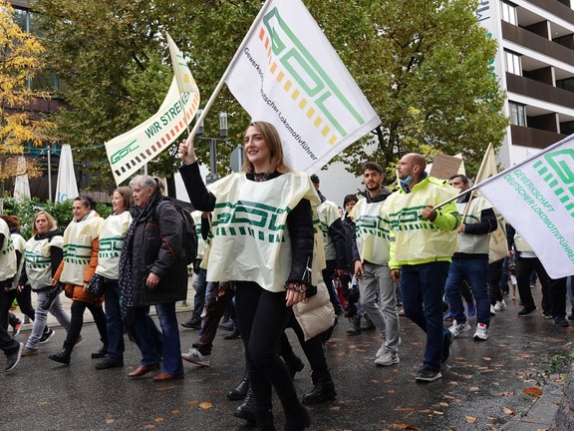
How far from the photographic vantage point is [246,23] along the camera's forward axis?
21478 mm

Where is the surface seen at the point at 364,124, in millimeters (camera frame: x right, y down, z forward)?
(514, -608, 4594)

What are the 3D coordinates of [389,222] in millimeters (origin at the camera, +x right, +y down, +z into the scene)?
(1053, 77, 7132)

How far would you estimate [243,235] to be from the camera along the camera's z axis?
423cm

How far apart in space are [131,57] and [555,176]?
2431 centimetres

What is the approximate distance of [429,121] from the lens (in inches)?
1102

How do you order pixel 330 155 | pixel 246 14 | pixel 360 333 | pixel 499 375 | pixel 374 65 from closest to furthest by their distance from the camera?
1. pixel 330 155
2. pixel 499 375
3. pixel 360 333
4. pixel 246 14
5. pixel 374 65

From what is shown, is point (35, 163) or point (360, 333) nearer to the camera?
point (360, 333)

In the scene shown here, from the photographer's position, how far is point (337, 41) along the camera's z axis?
21.7 metres

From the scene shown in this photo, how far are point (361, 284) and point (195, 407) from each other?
2698 mm

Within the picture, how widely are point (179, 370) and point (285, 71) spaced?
308 cm

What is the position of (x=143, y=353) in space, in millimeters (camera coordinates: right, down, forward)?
(-1398, 1341, 6569)

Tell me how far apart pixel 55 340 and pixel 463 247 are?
556 cm

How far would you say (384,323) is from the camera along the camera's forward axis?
281 inches

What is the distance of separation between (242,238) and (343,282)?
4967mm

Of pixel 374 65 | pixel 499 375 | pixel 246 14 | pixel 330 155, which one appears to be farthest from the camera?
pixel 374 65

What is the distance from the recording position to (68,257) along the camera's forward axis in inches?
298

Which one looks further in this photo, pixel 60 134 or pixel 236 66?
pixel 60 134

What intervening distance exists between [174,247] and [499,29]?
37879 mm

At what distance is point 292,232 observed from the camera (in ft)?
13.6

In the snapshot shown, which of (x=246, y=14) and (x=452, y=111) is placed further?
(x=452, y=111)

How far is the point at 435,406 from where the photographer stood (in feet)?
16.6

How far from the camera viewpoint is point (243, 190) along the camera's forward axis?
4277 mm
